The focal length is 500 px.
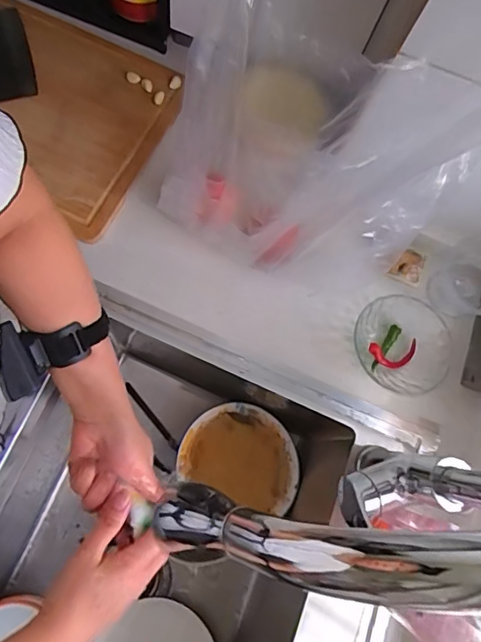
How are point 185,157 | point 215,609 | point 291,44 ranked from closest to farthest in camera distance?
point 291,44 → point 185,157 → point 215,609

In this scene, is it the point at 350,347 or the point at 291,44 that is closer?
the point at 291,44

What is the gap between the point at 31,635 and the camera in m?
0.423

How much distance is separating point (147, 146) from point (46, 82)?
0.179 meters

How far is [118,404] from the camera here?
0.497 m

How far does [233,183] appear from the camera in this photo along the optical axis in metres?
0.573

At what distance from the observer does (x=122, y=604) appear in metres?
0.468

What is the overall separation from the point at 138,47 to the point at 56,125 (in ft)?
0.606

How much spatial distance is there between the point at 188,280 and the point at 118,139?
224 millimetres

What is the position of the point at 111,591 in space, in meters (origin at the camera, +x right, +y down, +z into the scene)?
(-0.114, 0.230, 0.463)

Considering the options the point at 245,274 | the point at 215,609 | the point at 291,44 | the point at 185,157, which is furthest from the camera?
the point at 215,609

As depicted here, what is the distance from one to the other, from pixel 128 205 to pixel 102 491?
353 mm

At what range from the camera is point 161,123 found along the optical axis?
672 millimetres

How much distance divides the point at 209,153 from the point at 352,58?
148mm

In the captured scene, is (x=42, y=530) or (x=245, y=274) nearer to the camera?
(x=245, y=274)

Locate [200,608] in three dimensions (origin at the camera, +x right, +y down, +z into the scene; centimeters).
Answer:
(-6.0, 39.7, 76.4)

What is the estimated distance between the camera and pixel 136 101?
67.0cm

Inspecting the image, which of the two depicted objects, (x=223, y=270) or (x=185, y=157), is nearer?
(x=185, y=157)

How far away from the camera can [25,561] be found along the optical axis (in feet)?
2.462

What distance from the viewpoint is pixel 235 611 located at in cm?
77.0

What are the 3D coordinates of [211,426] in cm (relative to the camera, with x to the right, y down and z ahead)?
(-4.7, 15.8, 80.3)

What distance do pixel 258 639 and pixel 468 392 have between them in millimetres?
445

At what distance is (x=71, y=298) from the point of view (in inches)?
17.99
